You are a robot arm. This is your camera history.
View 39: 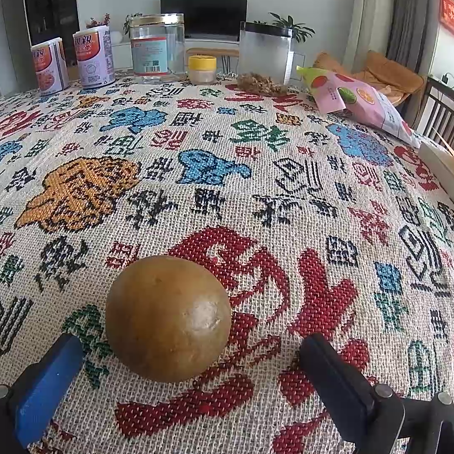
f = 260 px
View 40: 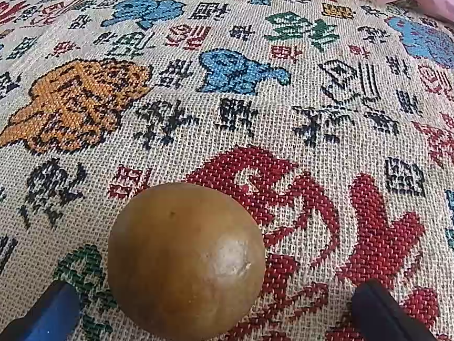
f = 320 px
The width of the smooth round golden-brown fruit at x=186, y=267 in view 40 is 0.044 m.
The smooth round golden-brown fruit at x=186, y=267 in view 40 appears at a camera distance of 0.078 m.
